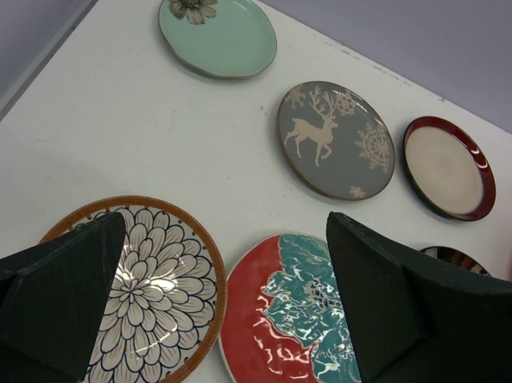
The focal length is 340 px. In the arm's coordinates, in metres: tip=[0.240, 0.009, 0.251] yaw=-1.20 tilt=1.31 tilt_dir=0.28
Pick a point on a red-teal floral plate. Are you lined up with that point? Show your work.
Red-teal floral plate: pixel (296, 317)
Where the gripper would land, going straight down: (165, 285)
Error right in the picture ~ 0.157 m
Error up in the picture ~ -0.032 m
Picture right, in the arm's axes = (cos(yaw), sin(yaw)) = (cos(-1.20), sin(-1.20)) = (0.362, -0.932)
Picture up, in the arm's axes = (-sin(yaw), cos(yaw)) = (0.932, 0.362)
Move = error right * picture right + error up * picture up = 0.157 * (0.362, -0.932) + (-0.032) * (0.932, 0.362) = (0.027, -0.158) m
Target = tip + move = (0.240, 0.009) + (0.027, -0.158) = (0.267, -0.149) m
Distance to move = sqrt(0.027**2 + (-0.158)**2) = 0.160 m
Lined up (within 0.02 m)? 0.160 >= 0.02, so no
